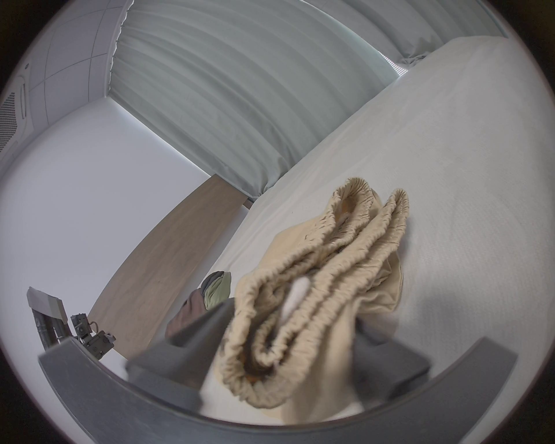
true distance pixel (270,177) to pixel (213,214): 55 cm
camera range to pixel (213,214): 112 cm
Euclidean pixel (225,269)–pixel (173,175): 107 cm
pixel (173,175) range from camera: 112 cm
sensor-to-pixel (183,185) distance: 113 cm
